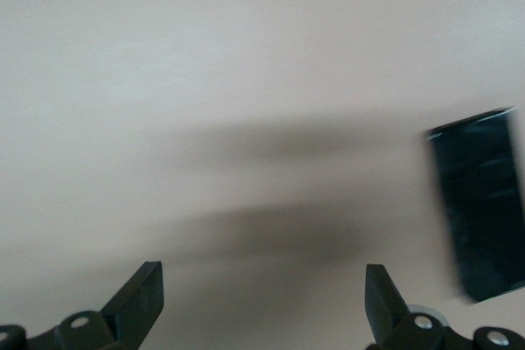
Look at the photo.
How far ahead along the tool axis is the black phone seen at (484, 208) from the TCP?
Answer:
11 cm.
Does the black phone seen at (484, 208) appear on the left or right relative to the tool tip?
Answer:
Easy: right.
